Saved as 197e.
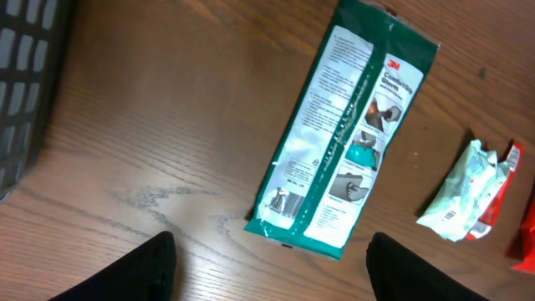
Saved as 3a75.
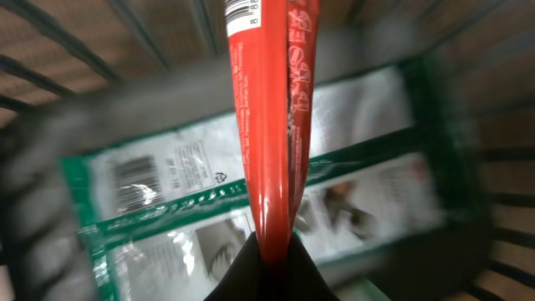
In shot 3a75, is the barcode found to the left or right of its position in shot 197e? Left.
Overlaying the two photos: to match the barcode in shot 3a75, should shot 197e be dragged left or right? Left.
